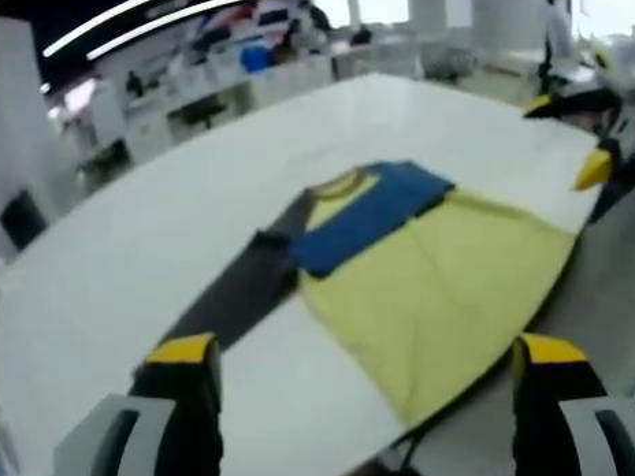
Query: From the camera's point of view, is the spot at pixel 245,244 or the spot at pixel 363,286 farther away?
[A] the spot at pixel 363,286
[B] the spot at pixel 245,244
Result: B
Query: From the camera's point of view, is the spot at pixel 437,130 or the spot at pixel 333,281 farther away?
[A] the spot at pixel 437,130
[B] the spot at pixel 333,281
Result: A
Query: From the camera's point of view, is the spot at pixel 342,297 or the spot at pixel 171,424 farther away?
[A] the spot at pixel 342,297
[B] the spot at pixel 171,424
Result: A
